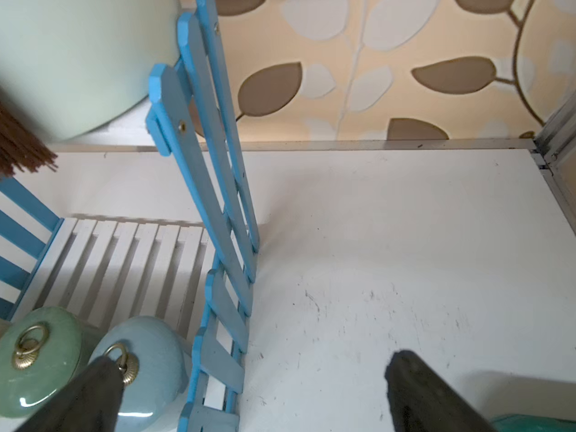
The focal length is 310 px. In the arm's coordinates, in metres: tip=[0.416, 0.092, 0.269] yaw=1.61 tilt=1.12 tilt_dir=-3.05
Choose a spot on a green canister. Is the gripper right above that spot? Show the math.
Green canister: pixel (42, 350)
Where the gripper would land: (280, 428)
Offset right in the image ≈ -0.190 m
Offset up in the image ≈ 0.042 m
Image right, in the arm's axes = (cos(yaw), sin(yaw)) = (cos(1.61), sin(1.61)) = (-0.039, 0.999)
Image up, in the arm's axes = (-sin(yaw), cos(yaw)) = (-0.999, -0.039)
Move = offset right × image right + offset up × image up = -0.190 × (-0.039, 0.999) + 0.042 × (-0.999, -0.039) = (-0.035, -0.191) m
New position = tip + move = (0.416, 0.092) + (-0.035, -0.191) = (0.381, -0.099) m
Length of the move = √((-0.035)² + (-0.191)²) = 0.194 m
Lined up (within 0.02 m)? 0.194 ≥ 0.02, so no
